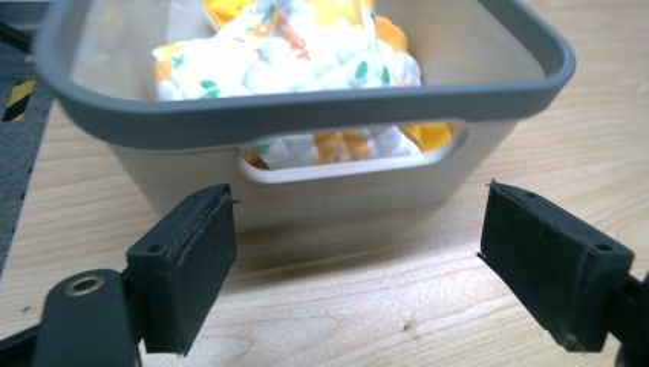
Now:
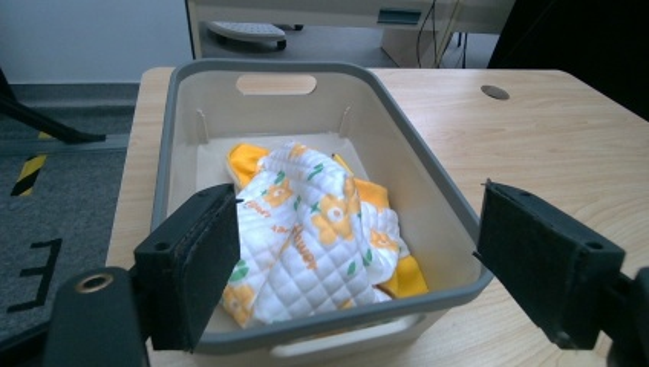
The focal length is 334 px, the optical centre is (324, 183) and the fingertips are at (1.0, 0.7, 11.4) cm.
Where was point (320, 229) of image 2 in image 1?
[317, 8]
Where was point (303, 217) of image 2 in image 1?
[294, 3]
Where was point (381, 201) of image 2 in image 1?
[400, 45]
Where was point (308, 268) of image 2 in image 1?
[298, 57]
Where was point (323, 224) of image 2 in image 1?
[322, 3]
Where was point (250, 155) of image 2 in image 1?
[234, 5]
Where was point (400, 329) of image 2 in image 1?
[429, 161]
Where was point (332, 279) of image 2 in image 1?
[335, 81]
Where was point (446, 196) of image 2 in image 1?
[505, 23]
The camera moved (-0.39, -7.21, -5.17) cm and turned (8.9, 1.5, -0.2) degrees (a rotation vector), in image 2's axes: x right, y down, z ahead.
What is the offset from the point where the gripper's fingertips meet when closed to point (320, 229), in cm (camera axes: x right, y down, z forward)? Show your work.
In image 1: (317, 8)
Lens distortion: small
Without the rotation = (317, 8) rotated by (-8.9, -1.5, 0.2) degrees = (309, 69)
Parallax in y = 69 - 229 = -160 px
Pixels from centre = 69 - 183 = -114 px
Depth = (focal length · move down - pixels from centre · move ahead) / parallax = (334 · (-7.21) - (-114) · (-5.17)) / (-160) = (-2408.14 - 589.38) / (-160) = -2997.52 / (-160) = 18.7 cm
Right of the camera = (x - centre x) · depth / focal length = (320 - 324) · 18.7 / 334 = -0.2 cm
Down from the camera = (y - centre y) · depth / focal length = (229 - 183) · 18.7 / 334 = 2.6 cm
Offset = (right, down, depth) - fingertips = (-0.2, 2.6, 18.7) - (1.0, 0.7, 11.4) = (-1.2, 1.9, 7.3) cm
Between the fingers? no
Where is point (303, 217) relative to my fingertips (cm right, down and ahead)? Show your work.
In image 1: (294, 3)
Lens distortion: small
Without the rotation = (294, 3) rotated by (-8.9, -1.5, 0.2) degrees = (288, 65)
Parallax in y = 65 - 217 = -152 px
Pixels from centre = 65 - 183 = -118 px
Depth = (focal length · move down - pixels from centre · move ahead) / parallax = (334 · (-7.21) - (-118) · (-5.17)) / (-152) = (-2408.14 - 610.06) / (-152) = -3018.2 / (-152) = 19.9 cm
Right of the camera = (x - centre x) · depth / focal length = (303 - 324) · 19.9 / 334 = -1.3 cm
Down from the camera = (y - centre y) · depth / focal length = (217 - 183) · 19.9 / 334 = 2.0 cm
Offset = (right, down, depth) - fingertips = (-1.3, 2.0, 19.9) - (1.0, 0.7, 11.4) = (-2.3, 1.3, 8.5) cm
Between the fingers? no
